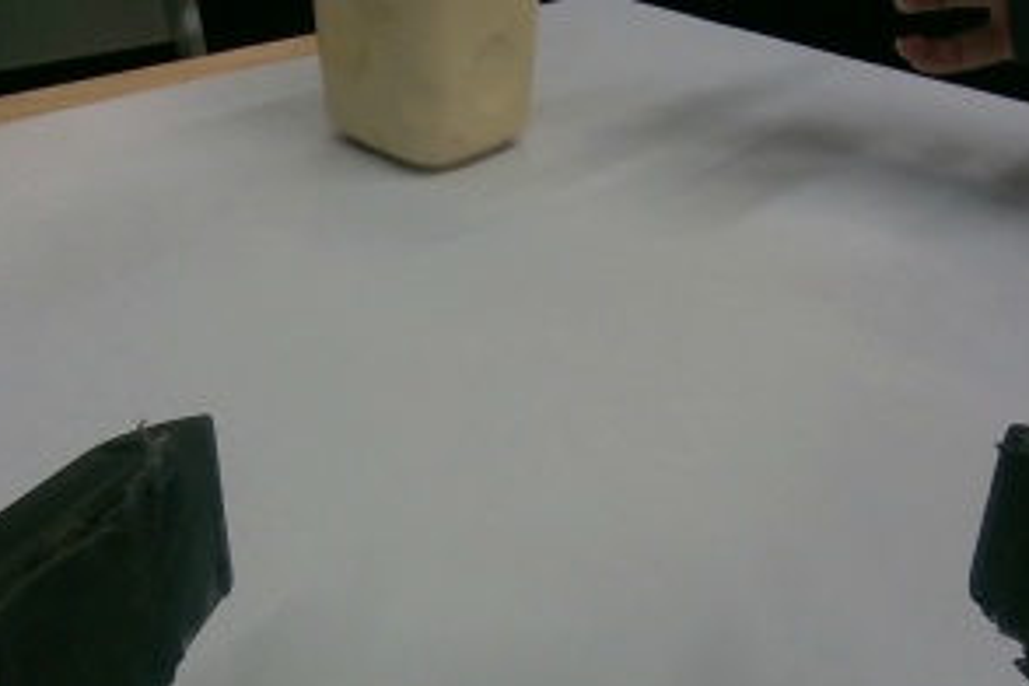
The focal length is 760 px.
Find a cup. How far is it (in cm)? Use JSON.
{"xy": [428, 71], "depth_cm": 32.6}
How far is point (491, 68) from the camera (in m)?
0.346
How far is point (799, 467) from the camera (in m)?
0.226
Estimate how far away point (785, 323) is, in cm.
28.5
